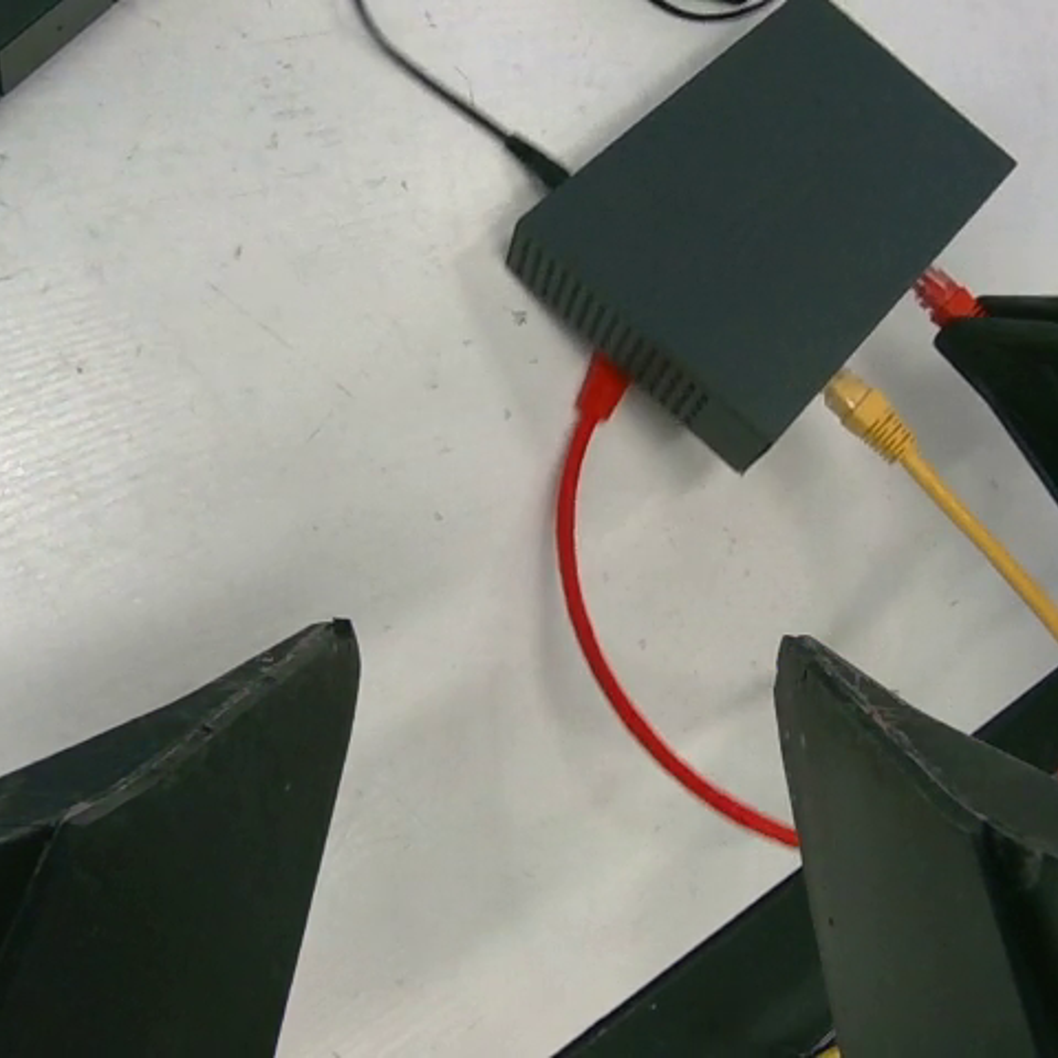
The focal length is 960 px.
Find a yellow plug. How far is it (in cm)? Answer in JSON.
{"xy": [856, 402], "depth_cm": 29.3}
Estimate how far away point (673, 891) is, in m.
0.327
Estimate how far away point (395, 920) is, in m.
0.278
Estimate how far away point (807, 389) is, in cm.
28.1
